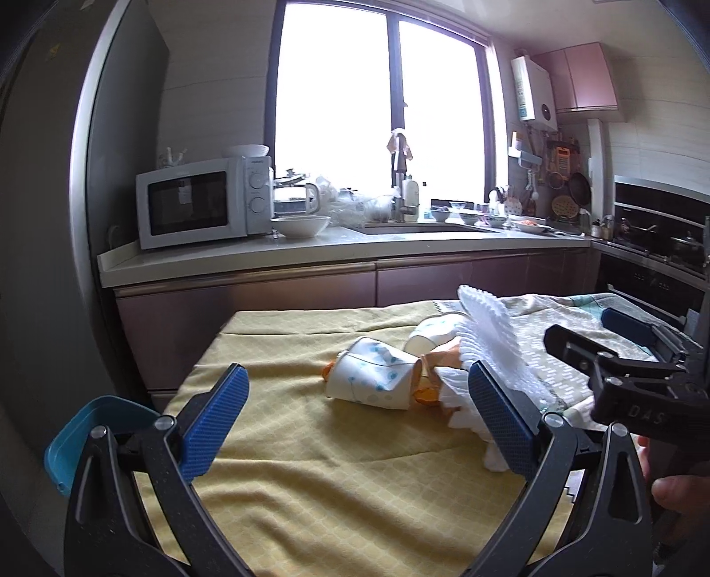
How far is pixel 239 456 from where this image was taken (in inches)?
7.28

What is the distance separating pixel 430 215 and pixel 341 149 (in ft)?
1.88

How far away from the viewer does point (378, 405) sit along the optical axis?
0.24 m

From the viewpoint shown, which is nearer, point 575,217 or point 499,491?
point 499,491

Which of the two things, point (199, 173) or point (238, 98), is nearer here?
point (199, 173)

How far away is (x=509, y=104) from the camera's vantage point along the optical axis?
133.3 centimetres

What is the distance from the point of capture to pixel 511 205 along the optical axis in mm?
1446

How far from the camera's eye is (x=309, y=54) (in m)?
1.03

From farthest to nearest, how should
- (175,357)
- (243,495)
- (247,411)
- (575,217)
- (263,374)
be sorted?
(575,217), (175,357), (263,374), (247,411), (243,495)

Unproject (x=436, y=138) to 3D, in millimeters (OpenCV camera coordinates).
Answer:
(475, -894, 1423)

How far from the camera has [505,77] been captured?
127.1 cm

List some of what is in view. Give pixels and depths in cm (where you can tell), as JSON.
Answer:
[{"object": "oven", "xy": [656, 239]}, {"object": "cloth-covered table", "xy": [284, 484], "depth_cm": 16.4}, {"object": "blue bin", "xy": [84, 437]}, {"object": "tipped paper cup", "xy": [370, 380], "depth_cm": 24.4}]

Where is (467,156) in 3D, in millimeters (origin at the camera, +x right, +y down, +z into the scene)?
(705, -842, 1521)

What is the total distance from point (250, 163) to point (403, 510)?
859 mm

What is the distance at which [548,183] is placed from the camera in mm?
1572

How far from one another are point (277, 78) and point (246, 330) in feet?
4.20

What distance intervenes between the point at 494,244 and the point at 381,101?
3.290 ft

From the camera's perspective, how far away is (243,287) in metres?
0.62
